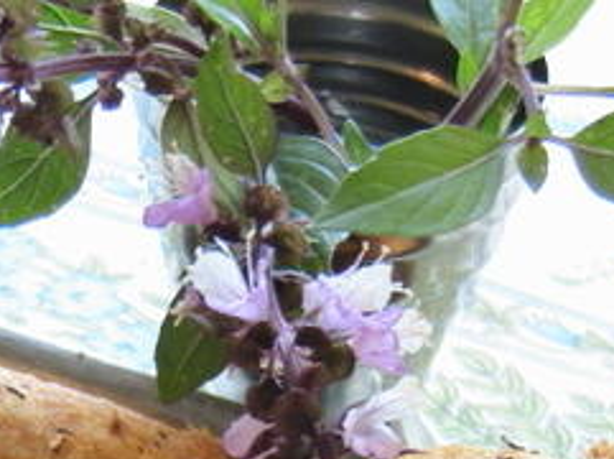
[request] Please estimate how far the purple basil flower at (360, 312) lies from the spot at pixel (6, 167). I need it in m.
[reply] 0.069 meters
[request] Please report the distance between the lens and the spot at pixel (365, 427). I need it in m.
[reply] 0.319 meters
[request] How far is the purple basil flower at (360, 312) from where the picture was taken? I need it in m.
[reply] 0.318 meters
[request] Distance, the spot at pixel (82, 26) to the spot at pixel (256, 212)? I need it in m.
[reply] 0.049 meters
[request] Estimate the camera's range to the spot at pixel (256, 212). I need it in m.
[reply] 0.324 meters
[request] How far from the camera would you say the spot at pixel (6, 167) is? I need it in m.
[reply] 0.361 meters
